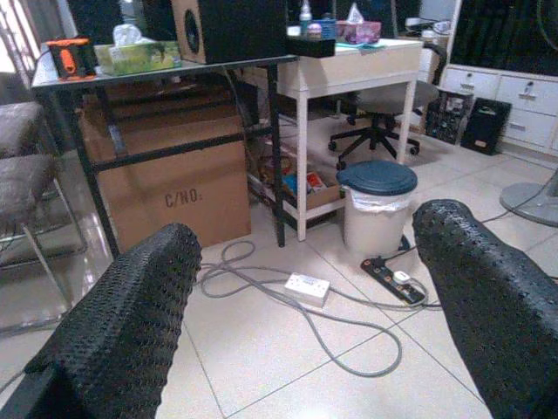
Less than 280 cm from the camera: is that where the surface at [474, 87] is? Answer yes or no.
yes

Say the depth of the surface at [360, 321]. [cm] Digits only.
108.3

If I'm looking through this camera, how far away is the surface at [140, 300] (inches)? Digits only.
2.7

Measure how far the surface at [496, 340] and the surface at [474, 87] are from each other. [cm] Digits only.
246.6

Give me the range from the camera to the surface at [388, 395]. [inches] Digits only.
34.9

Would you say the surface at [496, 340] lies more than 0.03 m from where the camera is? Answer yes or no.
yes

